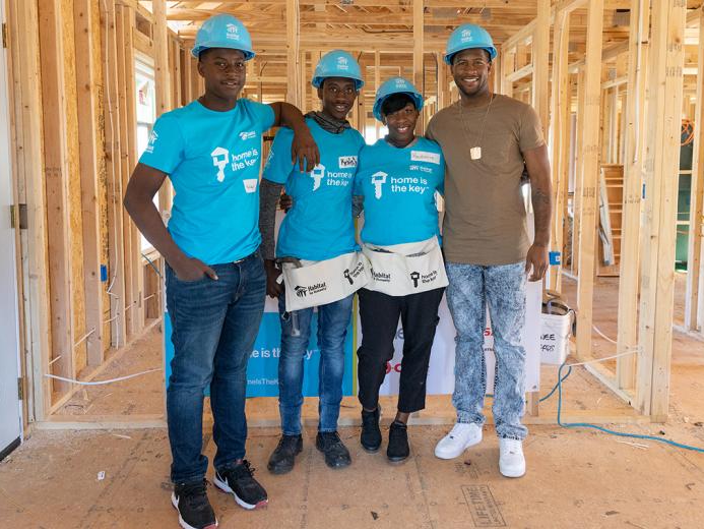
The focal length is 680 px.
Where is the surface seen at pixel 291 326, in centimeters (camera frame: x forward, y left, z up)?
(287, 26, -26)

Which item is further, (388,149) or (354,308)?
(354,308)

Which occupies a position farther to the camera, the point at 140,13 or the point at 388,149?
the point at 140,13

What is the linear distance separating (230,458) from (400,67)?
7259 mm

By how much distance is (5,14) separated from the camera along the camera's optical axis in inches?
122

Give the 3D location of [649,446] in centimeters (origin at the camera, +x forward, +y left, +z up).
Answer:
(324, -144, -87)

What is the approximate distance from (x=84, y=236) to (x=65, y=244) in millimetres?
858

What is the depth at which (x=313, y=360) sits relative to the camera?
3.44 meters

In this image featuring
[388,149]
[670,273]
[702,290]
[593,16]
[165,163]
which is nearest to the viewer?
[165,163]

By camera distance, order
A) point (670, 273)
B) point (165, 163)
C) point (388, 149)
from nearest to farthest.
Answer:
point (165, 163), point (388, 149), point (670, 273)

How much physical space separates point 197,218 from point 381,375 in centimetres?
112

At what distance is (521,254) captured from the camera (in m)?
2.88

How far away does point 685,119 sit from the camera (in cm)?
963

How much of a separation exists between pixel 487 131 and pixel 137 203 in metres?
1.43

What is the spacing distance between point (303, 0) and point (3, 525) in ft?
14.2

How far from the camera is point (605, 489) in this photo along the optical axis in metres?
2.79

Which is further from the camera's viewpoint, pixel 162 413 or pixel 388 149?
pixel 162 413

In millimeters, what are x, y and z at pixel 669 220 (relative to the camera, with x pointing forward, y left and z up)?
(3418, -1621, 225)

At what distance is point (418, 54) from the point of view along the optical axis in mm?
3339

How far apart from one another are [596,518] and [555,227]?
281cm

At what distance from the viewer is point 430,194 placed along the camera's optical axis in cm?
284

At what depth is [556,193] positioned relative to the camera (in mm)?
5727

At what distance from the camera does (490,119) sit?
280 centimetres
